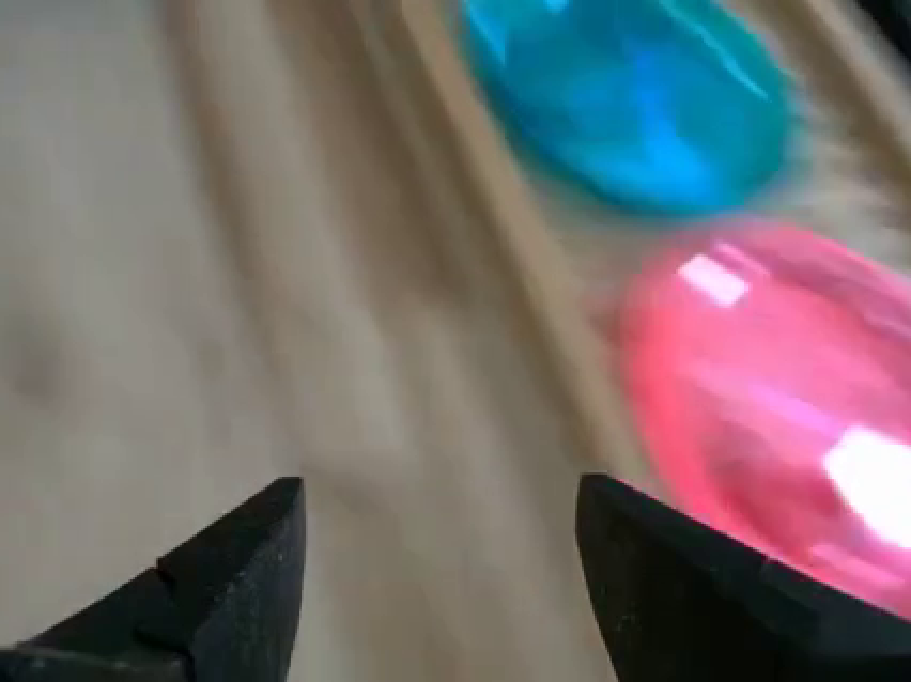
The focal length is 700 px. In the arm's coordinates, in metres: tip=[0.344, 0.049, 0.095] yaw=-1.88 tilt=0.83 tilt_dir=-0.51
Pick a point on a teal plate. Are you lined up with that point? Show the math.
Teal plate: pixel (623, 97)
Where the gripper would land if lowered vertically: (342, 603)
Gap right in the picture ≈ 0.122 m
Gap up in the picture ≈ 0.223 m
Picture right, in the arm's axes = (cos(yaw), sin(yaw)) = (cos(-1.88), sin(-1.88)) = (-0.304, -0.953)
Picture up, in the arm's axes = (-sin(yaw), cos(yaw)) = (0.953, -0.304)
Move = gap right * picture right + gap up * picture up = 0.122 * (-0.304, -0.953) + 0.223 * (0.953, -0.304) = (0.175, -0.184) m
Goal = tip + move = (0.344, 0.049) + (0.175, -0.184) = (0.519, -0.135) m
Distance to move = sqrt(0.175^2 + (-0.184)^2) = 0.254 m
Lined up (within 0.02 m)? 0.254 >= 0.02, so no
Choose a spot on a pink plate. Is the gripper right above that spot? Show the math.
Pink plate: pixel (815, 428)
Where the gripper would land if lowered vertically: (342, 603)
Gap right in the picture ≈ 0.184 m
Gap up in the picture ≈ 0.071 m
Picture right, in the arm's axes = (cos(yaw), sin(yaw)) = (cos(-1.88), sin(-1.88)) = (-0.304, -0.953)
Picture up, in the arm's axes = (-sin(yaw), cos(yaw)) = (0.953, -0.304)
Move = gap right * picture right + gap up * picture up = 0.184 * (-0.304, -0.953) + 0.071 * (0.953, -0.304) = (0.012, -0.197) m
Goal = tip + move = (0.344, 0.049) + (0.012, -0.197) = (0.356, -0.148) m
Distance to move = sqrt(0.012^2 + (-0.197)^2) = 0.197 m
Lined up (within 0.02 m)? 0.197 >= 0.02, so no
